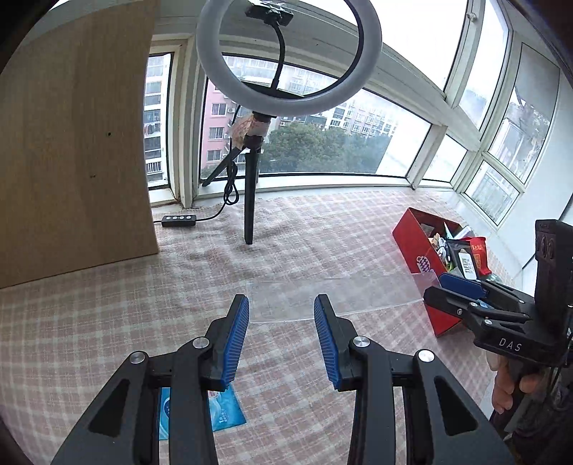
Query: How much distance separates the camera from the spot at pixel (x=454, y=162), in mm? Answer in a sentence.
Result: As far as I can tell, the spot at pixel (x=454, y=162) is 1002 mm from the camera.
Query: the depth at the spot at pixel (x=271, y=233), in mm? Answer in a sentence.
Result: The camera depth at the spot at pixel (x=271, y=233) is 425 mm.
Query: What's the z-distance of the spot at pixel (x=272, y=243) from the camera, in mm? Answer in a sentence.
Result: The camera is separated from the spot at pixel (x=272, y=243) by 409 mm.
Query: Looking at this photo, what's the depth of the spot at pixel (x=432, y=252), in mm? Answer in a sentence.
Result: The z-distance from the camera to the spot at pixel (x=432, y=252) is 379 mm.
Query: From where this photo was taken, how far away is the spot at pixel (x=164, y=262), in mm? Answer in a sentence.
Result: The camera's distance to the spot at pixel (x=164, y=262) comes out to 322 mm.
